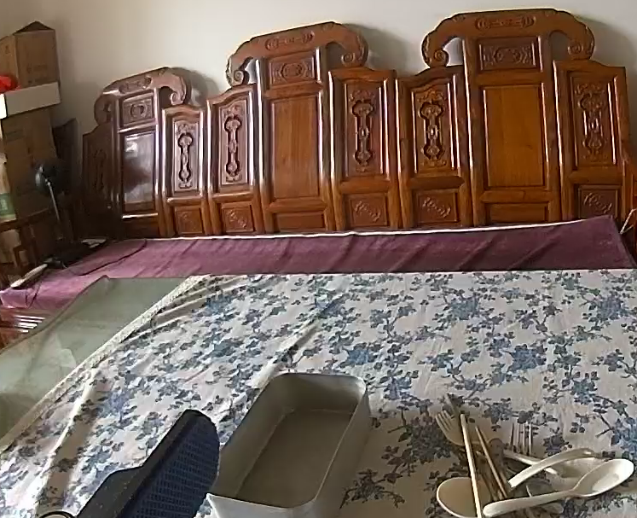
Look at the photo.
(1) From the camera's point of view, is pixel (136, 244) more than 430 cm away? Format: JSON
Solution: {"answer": false}
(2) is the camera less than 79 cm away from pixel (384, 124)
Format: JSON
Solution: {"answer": false}
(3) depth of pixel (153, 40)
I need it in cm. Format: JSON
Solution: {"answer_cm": 192.4}
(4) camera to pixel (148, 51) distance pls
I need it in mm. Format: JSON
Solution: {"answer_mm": 1947}
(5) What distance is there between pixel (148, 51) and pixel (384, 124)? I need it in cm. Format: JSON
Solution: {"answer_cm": 105.9}
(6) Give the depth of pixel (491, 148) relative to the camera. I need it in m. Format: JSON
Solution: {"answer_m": 1.479}
